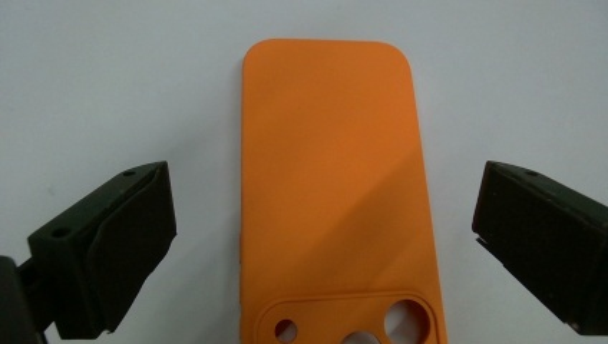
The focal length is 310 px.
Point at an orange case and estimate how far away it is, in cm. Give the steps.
Position in the image: (339, 260)
Edge pixels: (243, 192), (426, 192)
Span in the image = 426 - 243 = 183 px
Actual span ≈ 7.3 cm
Depth = focal length * actual span / span in the image = 310 * 7.3 / 183 = 12.4 cm
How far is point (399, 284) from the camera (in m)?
0.12
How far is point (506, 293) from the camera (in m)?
0.13
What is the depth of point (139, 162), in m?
0.13
